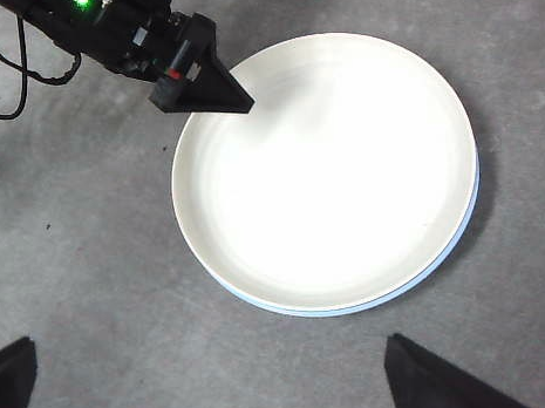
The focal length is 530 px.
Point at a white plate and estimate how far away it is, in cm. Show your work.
Pixel: (320, 203)
Endpoints: (226, 288), (428, 64)
Apparent size = sqrt((428 - 226)^2 + (288 - 64)^2) = 302 px
Physical size: about 20.3 cm
Depth = focal length * physical size / apparent size = 530 * 20.3 / 302 = 35.6 cm
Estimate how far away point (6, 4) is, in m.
0.303
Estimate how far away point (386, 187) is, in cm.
36.5
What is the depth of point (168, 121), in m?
0.458
